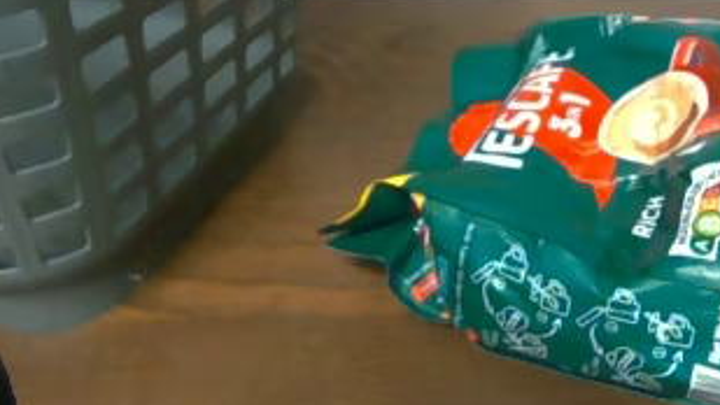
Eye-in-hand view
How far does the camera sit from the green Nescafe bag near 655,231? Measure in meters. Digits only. 0.271
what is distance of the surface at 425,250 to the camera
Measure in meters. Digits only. 0.310
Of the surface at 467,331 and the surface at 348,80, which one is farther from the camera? surface at 348,80
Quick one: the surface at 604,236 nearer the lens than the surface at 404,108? Yes.
